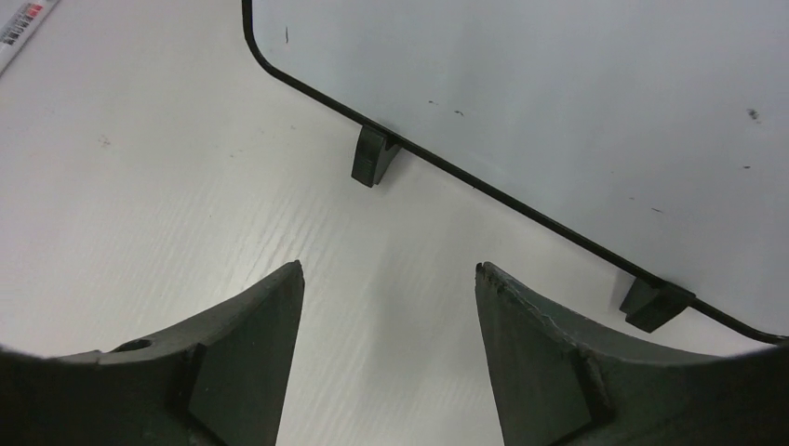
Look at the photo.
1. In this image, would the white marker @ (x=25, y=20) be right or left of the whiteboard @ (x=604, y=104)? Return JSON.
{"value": "left"}
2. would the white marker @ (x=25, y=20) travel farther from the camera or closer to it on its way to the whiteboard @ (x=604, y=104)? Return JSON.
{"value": "closer"}
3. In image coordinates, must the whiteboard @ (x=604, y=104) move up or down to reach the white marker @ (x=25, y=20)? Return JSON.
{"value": "up"}
